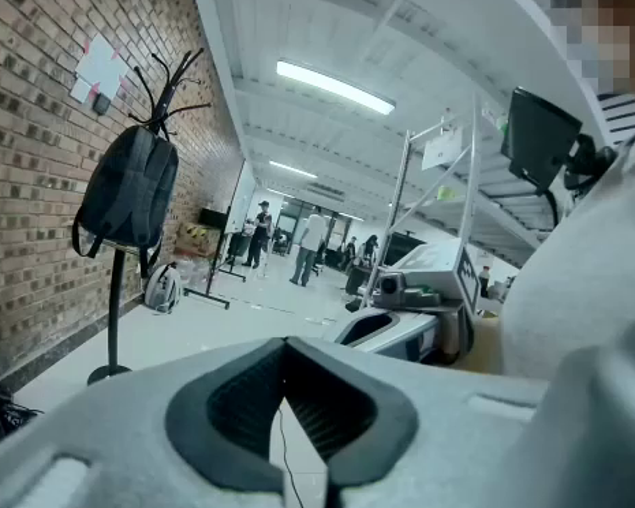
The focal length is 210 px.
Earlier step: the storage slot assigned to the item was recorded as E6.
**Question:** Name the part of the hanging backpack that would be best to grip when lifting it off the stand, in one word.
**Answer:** Strap

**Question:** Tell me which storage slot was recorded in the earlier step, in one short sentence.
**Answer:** The recorded storage slot was E6.

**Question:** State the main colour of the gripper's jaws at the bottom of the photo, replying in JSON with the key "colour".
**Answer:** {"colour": "black"}

**Question:** Work out how far the backpack at <130, 190> is from the camera's viewpoint.
**Answer:** 0.50 meters

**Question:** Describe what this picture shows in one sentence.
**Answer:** A gripper's view of a bright indoor workspace with a brick wall on the left, a bag hanging from a coat stand, equipment on the right and several people standing in the background.

